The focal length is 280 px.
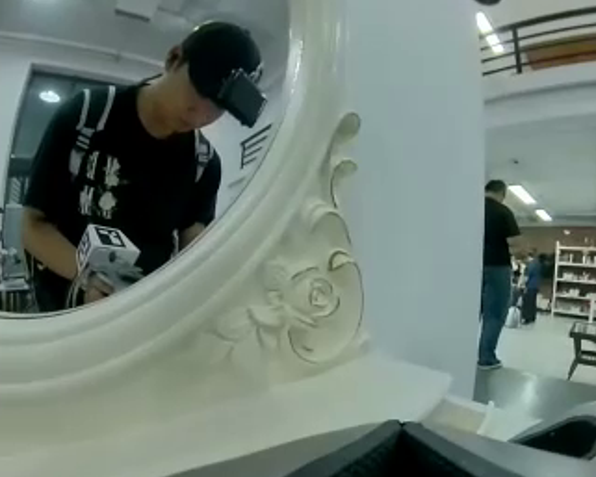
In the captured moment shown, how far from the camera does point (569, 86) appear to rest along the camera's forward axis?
62.33 inches

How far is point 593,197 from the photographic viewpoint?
276.6cm

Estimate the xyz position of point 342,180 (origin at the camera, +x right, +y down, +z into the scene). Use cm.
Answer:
(5.1, -7.0, 33.9)

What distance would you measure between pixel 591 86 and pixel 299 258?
115.66 inches

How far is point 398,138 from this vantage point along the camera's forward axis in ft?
1.406

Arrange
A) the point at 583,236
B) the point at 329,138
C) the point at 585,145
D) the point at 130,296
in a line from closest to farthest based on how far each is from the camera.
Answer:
the point at 130,296 → the point at 329,138 → the point at 585,145 → the point at 583,236

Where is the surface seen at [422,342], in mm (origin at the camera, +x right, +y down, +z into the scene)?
(230, 197, 470)

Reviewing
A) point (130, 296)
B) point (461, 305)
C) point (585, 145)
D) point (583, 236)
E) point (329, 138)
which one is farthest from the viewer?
point (583, 236)

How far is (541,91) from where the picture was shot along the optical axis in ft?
5.944

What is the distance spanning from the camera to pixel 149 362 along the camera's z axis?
0.213 m

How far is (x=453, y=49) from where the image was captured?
0.601m

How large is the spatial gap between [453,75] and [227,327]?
2.403ft

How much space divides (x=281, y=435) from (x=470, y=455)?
180 millimetres

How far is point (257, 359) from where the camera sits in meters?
0.273

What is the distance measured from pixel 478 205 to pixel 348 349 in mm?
598

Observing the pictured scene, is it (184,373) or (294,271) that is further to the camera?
(294,271)

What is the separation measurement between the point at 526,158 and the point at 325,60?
3.890 meters

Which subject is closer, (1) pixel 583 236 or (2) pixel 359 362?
(2) pixel 359 362

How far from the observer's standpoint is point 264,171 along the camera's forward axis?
287 mm

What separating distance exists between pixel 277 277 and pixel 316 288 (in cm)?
4.4

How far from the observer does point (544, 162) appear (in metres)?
2.721

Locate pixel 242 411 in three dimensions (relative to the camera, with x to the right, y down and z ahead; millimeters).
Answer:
(-59, 153, 235)

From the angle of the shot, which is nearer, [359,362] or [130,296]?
[130,296]
